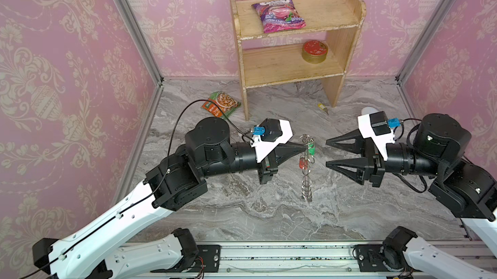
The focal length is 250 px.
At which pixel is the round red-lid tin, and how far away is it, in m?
(315, 52), 0.980 m
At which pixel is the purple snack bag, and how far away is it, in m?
(280, 15), 0.772 m
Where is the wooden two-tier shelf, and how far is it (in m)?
(315, 37), 1.089 m
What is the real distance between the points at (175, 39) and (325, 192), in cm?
87.0
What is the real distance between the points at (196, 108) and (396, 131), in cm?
85.8
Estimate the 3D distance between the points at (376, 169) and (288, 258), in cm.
48.1
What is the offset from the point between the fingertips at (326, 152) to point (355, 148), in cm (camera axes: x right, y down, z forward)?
6.4, -0.7, 1.6
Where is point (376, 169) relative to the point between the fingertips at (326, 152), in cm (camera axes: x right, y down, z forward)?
7.0, 1.6, -7.2
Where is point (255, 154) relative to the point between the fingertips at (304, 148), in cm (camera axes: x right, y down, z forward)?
-9.8, 0.1, -5.2
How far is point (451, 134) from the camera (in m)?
0.402
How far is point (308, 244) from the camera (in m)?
0.778
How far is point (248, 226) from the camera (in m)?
0.810
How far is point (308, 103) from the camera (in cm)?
114.1
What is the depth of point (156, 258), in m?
0.571
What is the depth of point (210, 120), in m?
0.425
